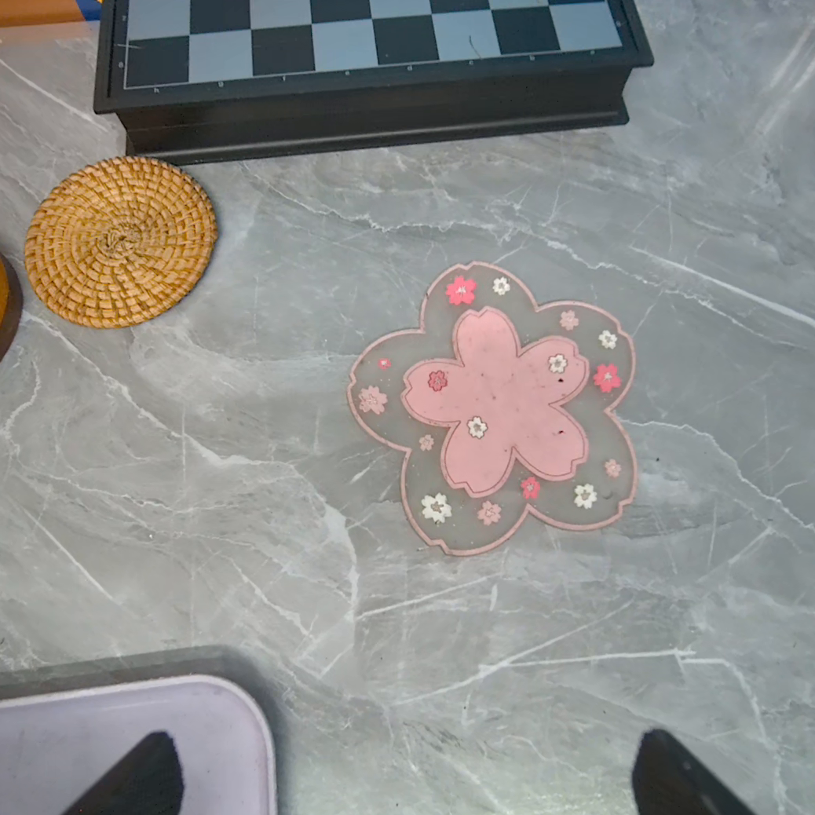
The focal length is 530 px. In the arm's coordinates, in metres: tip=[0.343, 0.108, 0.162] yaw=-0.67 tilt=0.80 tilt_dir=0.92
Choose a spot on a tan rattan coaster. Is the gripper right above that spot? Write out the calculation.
Tan rattan coaster: pixel (122, 233)
Where the gripper would land: (407, 692)
Offset right in the image ≈ -0.162 m
Offset up in the image ≈ 0.229 m
Image right, in the arm's axes = (cos(yaw), sin(yaw)) = (cos(-0.67), sin(-0.67)) = (0.784, -0.621)
Image up, in the arm's axes = (-sin(yaw), cos(yaw)) = (0.621, 0.784)
Move = offset right × image right + offset up × image up = -0.162 × (0.784, -0.621) + 0.229 × (0.621, 0.784) = (0.015, 0.280) m
Goal = tip + move = (0.343, 0.108) + (0.015, 0.280) = (0.358, 0.388) m
Distance to move = √(0.015² + 0.280²) = 0.280 m
Lined up (within 0.02 m)? 0.280 ≥ 0.02, so no
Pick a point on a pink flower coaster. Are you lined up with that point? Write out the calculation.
Pink flower coaster: pixel (505, 387)
Where the gripper would land: (407, 692)
Offset right in the image ≈ 0.053 m
Offset up in the image ≈ 0.140 m
Image right, in the arm's axes = (cos(yaw), sin(yaw)) = (cos(-0.67), sin(-0.67)) = (0.784, -0.621)
Image up, in the arm's axes = (-sin(yaw), cos(yaw)) = (0.621, 0.784)
Move = offset right × image right + offset up × image up = 0.053 × (0.784, -0.621) + 0.140 × (0.621, 0.784) = (0.128, 0.077) m
Goal = tip + move = (0.343, 0.108) + (0.128, 0.077) = (0.471, 0.185) m
Distance to move = √(0.128² + 0.077²) = 0.149 m
Lined up (within 0.02 m)? 0.149 ≥ 0.02, so no
